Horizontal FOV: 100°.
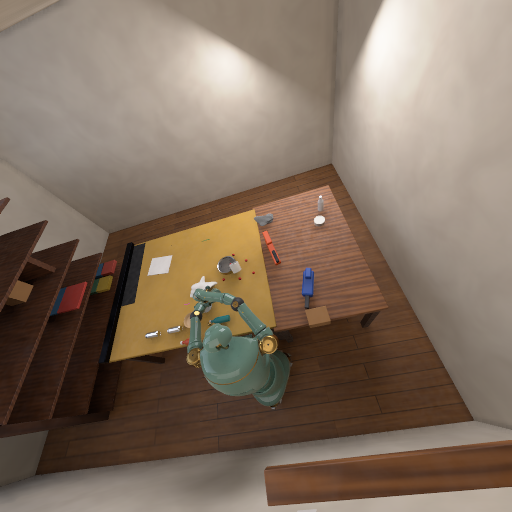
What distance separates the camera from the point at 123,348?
76.95 inches

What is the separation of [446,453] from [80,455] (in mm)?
3404

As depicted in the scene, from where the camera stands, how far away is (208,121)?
2.72m

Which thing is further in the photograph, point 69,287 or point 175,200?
point 175,200

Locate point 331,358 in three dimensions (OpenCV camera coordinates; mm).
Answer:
(754, 1024, 2122)

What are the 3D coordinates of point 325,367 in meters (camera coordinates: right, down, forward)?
(0.686, 1.101, 2.098)

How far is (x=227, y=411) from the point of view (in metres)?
2.13

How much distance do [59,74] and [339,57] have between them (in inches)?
115.11

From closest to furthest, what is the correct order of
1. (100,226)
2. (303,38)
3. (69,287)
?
1. (303,38)
2. (69,287)
3. (100,226)

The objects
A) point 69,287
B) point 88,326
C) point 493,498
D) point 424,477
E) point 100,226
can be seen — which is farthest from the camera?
point 100,226

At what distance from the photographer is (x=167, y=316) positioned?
6.567ft

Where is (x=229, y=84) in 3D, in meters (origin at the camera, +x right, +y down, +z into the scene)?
(-0.303, -1.963, 2.432)

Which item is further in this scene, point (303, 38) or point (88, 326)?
point (88, 326)

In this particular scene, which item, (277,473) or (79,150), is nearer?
(277,473)

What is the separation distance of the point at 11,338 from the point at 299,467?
2.84m

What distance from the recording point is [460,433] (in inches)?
56.01

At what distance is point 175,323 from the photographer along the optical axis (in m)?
1.94

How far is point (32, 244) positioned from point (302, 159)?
137.15 inches

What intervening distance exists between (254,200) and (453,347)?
115.98 inches

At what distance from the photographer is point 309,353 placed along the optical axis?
2.20 meters

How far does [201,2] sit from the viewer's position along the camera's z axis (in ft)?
6.25

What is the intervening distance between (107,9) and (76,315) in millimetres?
2946

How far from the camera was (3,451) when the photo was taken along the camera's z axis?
6.999 ft
